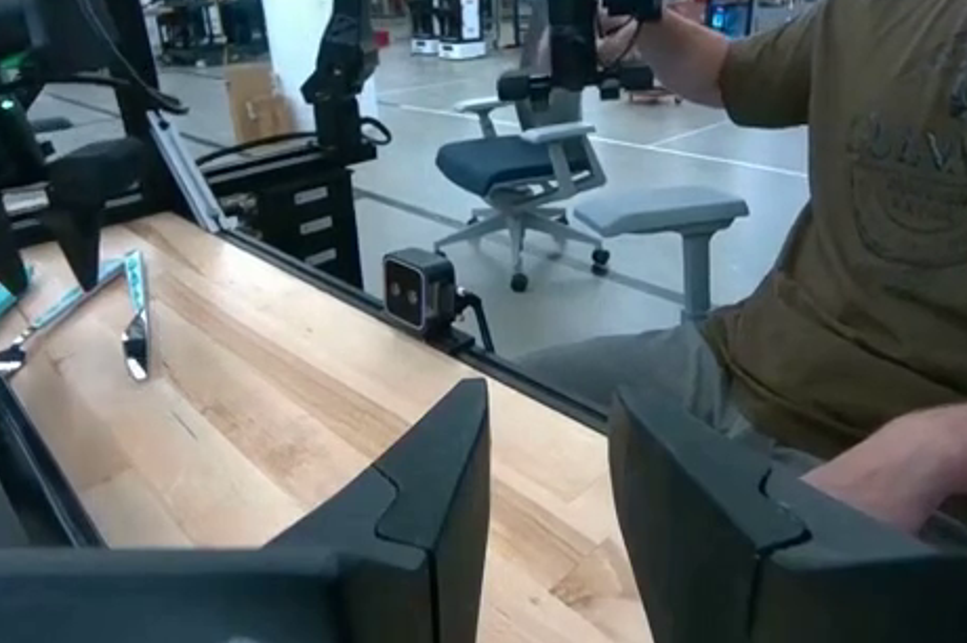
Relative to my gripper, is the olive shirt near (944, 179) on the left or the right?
right
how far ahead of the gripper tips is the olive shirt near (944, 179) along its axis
340 mm
